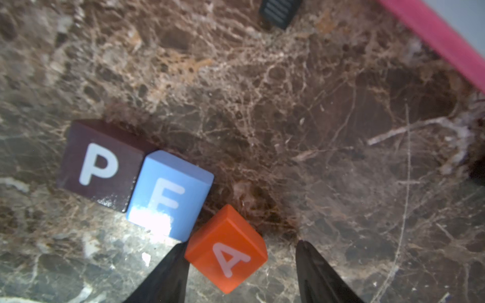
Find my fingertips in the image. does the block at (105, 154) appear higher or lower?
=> higher
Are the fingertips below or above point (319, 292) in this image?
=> above
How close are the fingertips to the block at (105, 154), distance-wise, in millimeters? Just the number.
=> 80
